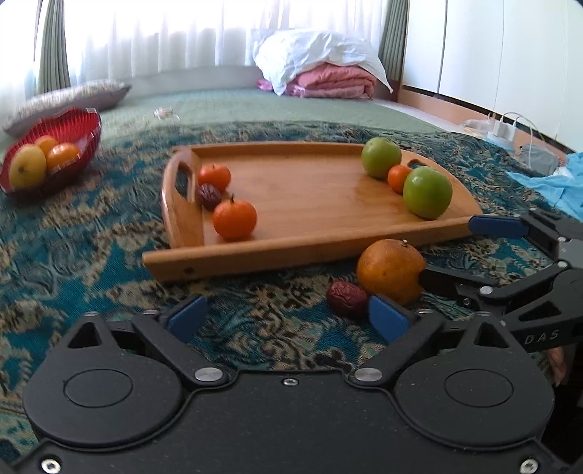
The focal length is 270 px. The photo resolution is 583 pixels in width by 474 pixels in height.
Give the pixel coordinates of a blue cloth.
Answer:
[554,182]

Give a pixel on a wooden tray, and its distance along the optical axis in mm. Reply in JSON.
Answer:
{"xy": [328, 204], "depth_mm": 285}

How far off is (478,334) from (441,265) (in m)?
0.171

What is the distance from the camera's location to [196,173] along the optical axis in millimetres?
314

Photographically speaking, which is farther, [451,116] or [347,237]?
[451,116]

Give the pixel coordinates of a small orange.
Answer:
(399, 178)

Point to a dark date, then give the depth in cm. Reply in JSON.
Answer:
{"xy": [210, 196], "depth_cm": 25.0}

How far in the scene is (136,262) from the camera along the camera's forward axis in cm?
19.1

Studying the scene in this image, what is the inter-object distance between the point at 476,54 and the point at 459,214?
1304 millimetres

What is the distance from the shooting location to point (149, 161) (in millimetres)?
372

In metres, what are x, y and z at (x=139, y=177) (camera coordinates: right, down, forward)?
(-0.202, -0.070, 0.321)

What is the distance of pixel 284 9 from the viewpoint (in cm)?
127.9

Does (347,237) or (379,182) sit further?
(379,182)

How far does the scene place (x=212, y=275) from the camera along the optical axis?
0.187 meters

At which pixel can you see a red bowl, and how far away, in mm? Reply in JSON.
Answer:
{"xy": [84, 124], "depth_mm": 367}

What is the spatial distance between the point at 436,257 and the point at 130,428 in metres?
0.262

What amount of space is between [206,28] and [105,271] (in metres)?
1.641

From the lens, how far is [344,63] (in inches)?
49.61

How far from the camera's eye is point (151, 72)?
126.2 centimetres

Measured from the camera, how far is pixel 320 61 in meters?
1.225

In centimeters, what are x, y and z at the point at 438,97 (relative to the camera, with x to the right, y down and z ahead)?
(87.7, -78.2, 129.6)

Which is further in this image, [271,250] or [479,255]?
[479,255]
